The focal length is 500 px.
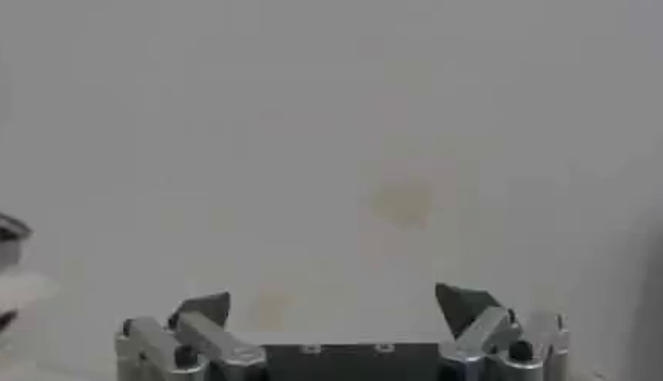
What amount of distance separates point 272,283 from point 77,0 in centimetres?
46.4

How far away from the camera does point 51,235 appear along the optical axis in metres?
0.665

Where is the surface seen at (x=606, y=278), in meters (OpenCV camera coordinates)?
(0.360, 0.115, 0.673)

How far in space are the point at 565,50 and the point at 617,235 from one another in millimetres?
254

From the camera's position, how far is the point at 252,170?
0.668 meters

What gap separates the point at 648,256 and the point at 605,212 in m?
0.081

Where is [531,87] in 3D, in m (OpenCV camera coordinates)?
(0.265, -0.137, 0.674)

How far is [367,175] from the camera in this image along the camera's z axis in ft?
2.199

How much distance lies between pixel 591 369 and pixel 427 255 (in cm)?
25.9

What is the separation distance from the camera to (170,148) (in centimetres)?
66.7

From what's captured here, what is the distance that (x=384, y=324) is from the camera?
669 mm

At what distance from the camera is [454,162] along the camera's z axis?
2.205 ft

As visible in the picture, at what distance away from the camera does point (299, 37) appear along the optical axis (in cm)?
66.9

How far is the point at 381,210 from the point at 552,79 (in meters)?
0.287

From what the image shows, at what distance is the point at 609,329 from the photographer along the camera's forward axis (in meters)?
0.672

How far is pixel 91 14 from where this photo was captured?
0.662 meters

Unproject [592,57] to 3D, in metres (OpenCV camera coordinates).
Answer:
(0.348, -0.177, 0.676)

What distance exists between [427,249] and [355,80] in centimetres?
24.2
